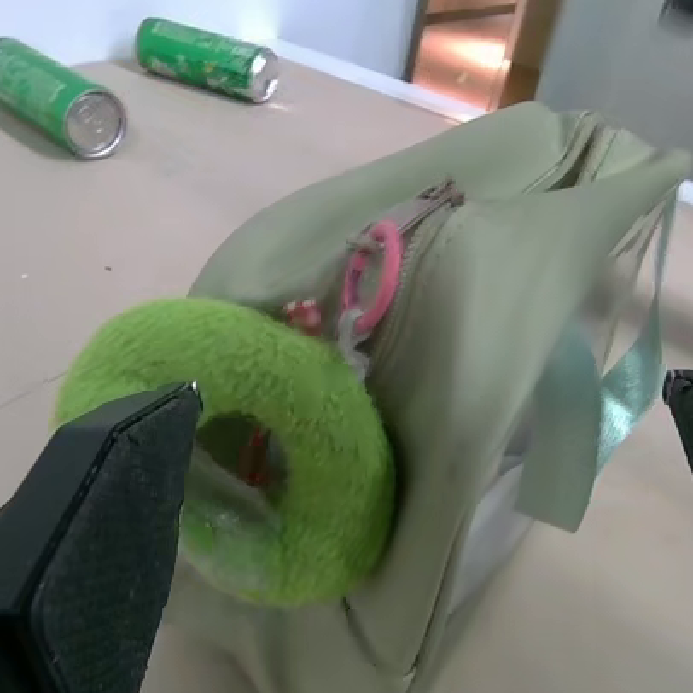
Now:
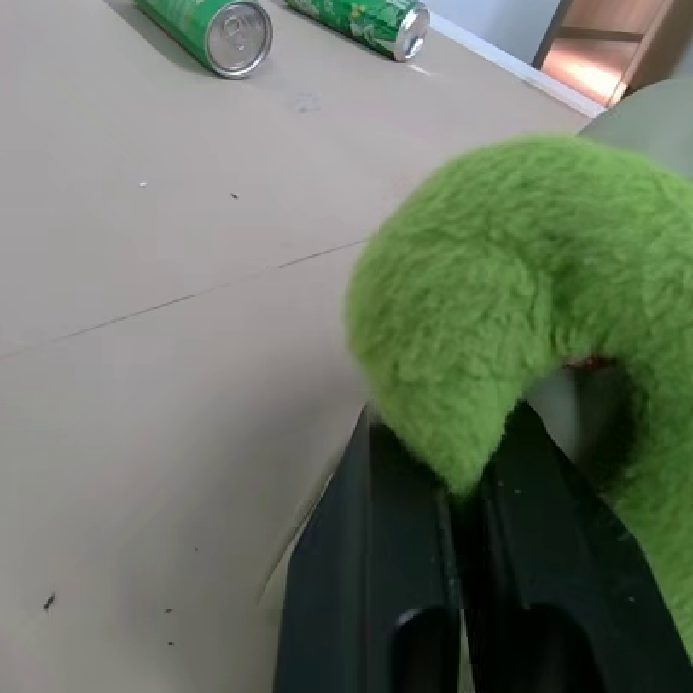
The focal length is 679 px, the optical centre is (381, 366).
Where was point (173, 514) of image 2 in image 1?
hidden
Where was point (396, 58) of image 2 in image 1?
[255, 101]
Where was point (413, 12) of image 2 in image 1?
[261, 58]
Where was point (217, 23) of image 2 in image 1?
[72, 114]
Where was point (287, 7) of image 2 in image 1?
[146, 73]
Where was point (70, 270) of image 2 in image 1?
out of view
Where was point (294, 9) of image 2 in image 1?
[153, 73]
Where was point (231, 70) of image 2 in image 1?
[95, 152]
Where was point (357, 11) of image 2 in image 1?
[210, 66]
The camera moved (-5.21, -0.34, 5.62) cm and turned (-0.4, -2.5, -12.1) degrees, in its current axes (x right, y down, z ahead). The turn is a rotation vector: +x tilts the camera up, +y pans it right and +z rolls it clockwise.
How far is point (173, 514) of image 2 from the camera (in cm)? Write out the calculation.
Match in image 1: hidden, so can't triangulate
Depth by eye ≈ 19.3 cm
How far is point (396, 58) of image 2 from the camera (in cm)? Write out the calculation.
Match in image 1: (255, 101)
Lens distortion: small
With the camera's turn undone = (255, 101) rotated by (0.4, 2.5, 12.1) degrees = (343, 80)
Parallax in x = 343 - 396 = -53 px
Pixels from centre = 343 - 381 = -38 px
Depth = (focal length × move right - pixels from centre × move ahead) / parallax = (679 × (-5.21) - (-38) × 5.62) / (-53) = (-3537.59 - (-213.56)) / (-53) = -3324.03 / (-53) = 62.7 cm
